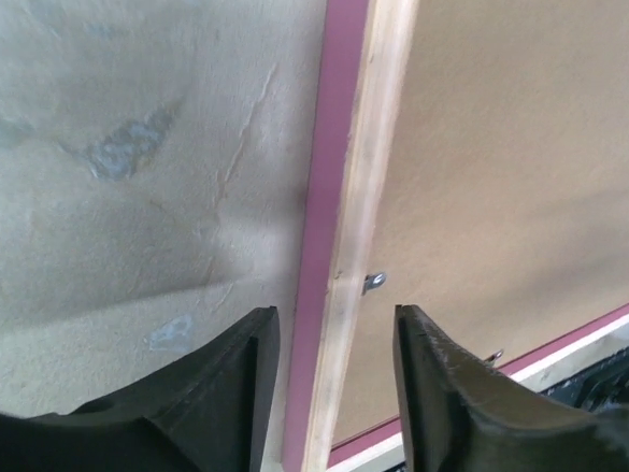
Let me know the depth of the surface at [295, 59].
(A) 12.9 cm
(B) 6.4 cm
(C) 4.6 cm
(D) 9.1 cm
(A) 12.9 cm
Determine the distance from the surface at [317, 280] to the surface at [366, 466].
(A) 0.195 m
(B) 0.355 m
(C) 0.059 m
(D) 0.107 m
(A) 0.195 m
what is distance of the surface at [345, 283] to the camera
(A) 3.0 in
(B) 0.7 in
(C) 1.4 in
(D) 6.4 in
(D) 6.4 in
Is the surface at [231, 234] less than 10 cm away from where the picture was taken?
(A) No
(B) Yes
(A) No
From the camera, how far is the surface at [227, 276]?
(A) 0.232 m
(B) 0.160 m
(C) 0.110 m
(B) 0.160 m
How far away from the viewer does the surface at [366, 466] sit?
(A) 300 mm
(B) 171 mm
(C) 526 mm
(A) 300 mm
